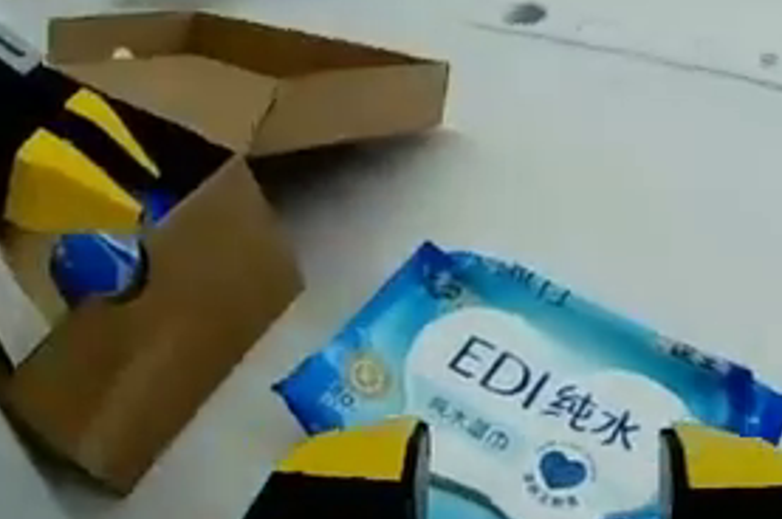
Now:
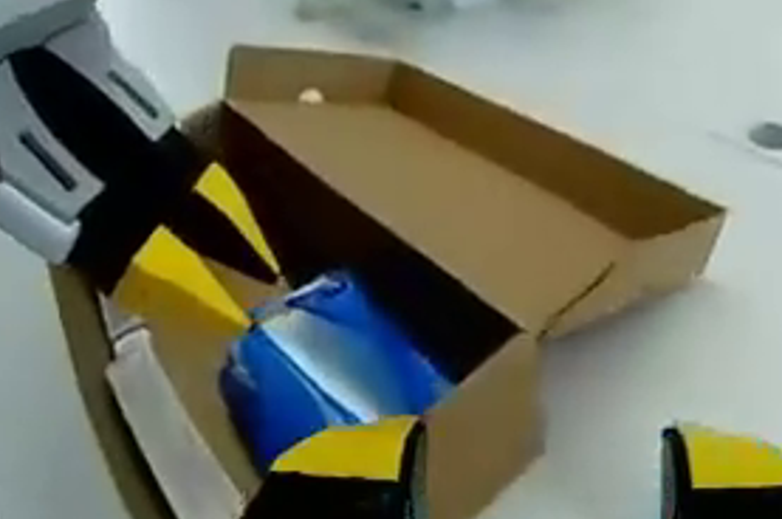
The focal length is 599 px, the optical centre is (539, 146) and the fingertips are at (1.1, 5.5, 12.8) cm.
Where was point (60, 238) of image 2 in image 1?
out of view
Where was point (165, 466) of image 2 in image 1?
[8, 334]
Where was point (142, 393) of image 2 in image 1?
out of view
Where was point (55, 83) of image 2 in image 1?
out of view
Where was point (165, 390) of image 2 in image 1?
[9, 283]
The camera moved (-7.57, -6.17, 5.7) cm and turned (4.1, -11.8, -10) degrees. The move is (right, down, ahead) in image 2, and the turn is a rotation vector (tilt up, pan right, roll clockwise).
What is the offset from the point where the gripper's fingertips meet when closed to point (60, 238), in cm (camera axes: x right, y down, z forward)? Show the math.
In image 1: out of view, so can't triangulate
Depth by eye ≈ 13.4 cm
Right of the camera ≈ -14.2 cm
Down from the camera ≈ 2.7 cm
Offset = (right, down, depth) - fingertips = (-14.2, 2.7, 13.4) - (1.1, 5.5, 12.8) = (-15.3, -2.8, 0.6) cm
Between the fingers? no
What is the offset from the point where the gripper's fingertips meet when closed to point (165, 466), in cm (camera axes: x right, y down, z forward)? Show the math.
In image 1: (8, 334)
Lens distortion: too large to triangulate
Depth by eye ≈ 17.1 cm
Right of the camera ≈ -14.3 cm
Down from the camera ≈ 12.2 cm
Offset = (right, down, depth) - fingertips = (-14.3, 12.2, 17.1) - (1.1, 5.5, 12.8) = (-15.4, 6.7, 4.3) cm
Between the fingers? no
